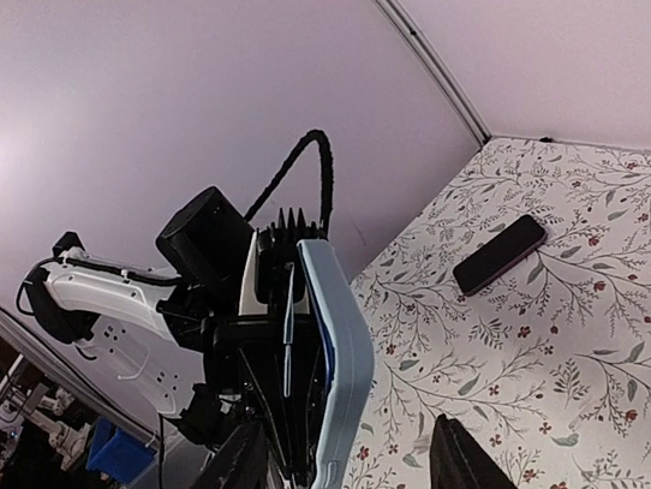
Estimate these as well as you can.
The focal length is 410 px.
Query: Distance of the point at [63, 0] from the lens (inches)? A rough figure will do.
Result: Somewhere near 22 inches.
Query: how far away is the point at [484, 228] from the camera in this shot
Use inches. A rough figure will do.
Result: Roughly 24 inches from the viewpoint.
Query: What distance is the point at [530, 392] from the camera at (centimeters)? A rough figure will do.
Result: About 38 centimeters.
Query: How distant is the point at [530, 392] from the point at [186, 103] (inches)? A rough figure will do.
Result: approx 27 inches
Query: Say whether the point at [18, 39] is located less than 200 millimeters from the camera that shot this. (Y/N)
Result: N
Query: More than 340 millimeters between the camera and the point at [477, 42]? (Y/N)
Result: Y
